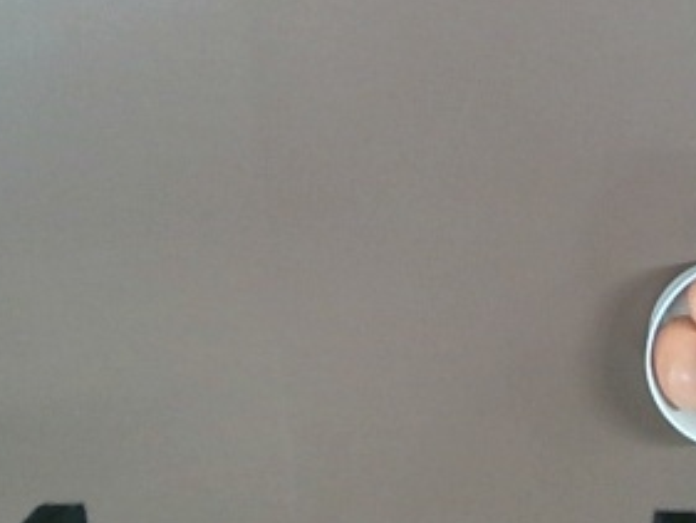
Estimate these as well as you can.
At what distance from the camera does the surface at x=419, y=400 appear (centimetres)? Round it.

About 61cm

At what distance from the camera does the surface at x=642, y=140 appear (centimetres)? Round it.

About 56cm

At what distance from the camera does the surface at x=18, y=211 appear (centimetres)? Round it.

About 61cm

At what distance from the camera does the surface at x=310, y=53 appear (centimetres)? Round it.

About 57cm

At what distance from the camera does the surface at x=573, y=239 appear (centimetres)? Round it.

About 58cm

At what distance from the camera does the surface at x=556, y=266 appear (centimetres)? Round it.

About 58cm

